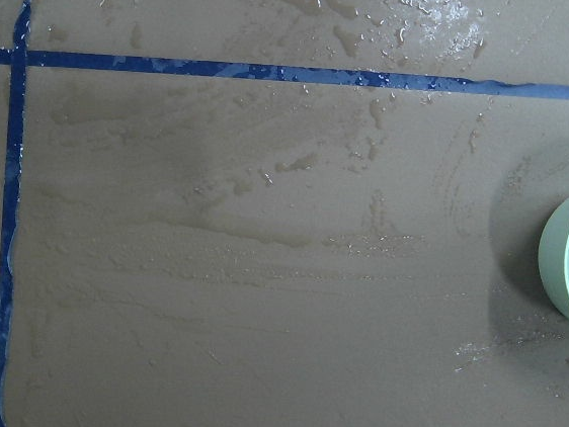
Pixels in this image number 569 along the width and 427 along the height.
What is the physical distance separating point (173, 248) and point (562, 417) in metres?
0.290

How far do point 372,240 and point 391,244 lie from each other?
0.044 ft

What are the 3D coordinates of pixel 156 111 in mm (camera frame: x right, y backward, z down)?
(-84, -305, -66)

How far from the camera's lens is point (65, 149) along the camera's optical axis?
300 mm

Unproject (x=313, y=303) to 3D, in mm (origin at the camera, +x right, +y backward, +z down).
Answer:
(19, -315, 60)

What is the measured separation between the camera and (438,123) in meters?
0.321

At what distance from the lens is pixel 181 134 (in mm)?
306

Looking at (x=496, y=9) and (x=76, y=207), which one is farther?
(x=496, y=9)

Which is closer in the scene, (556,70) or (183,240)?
(183,240)

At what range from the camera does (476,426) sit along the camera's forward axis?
32.5 cm

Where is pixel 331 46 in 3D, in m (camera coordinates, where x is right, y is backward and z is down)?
(0.031, -0.314, -0.112)

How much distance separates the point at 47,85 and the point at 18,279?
12.6 cm

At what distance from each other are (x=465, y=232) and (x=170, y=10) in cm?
24.6

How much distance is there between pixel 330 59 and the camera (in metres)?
0.314

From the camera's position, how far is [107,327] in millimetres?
303

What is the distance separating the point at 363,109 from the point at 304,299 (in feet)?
0.435

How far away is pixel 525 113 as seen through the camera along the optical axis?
1.068 feet

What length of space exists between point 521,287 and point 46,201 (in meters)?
0.322

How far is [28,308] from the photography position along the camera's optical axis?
0.981 ft

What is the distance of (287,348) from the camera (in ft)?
1.028
